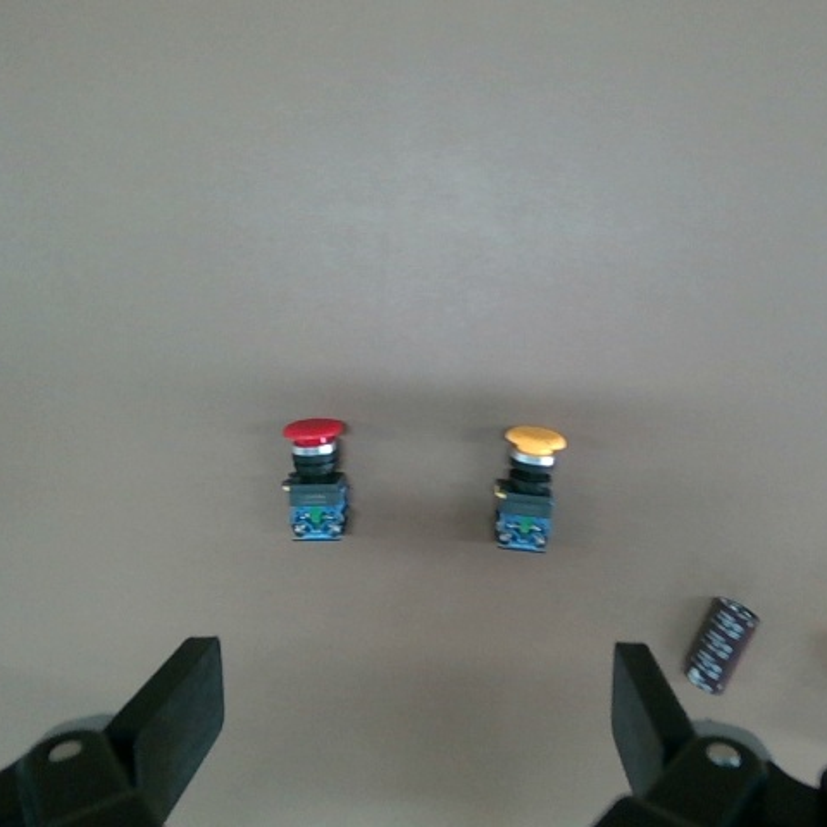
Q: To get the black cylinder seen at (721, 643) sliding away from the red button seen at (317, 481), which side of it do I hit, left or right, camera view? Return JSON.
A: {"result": "left"}
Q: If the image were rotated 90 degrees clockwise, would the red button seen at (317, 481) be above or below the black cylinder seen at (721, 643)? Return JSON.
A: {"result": "above"}
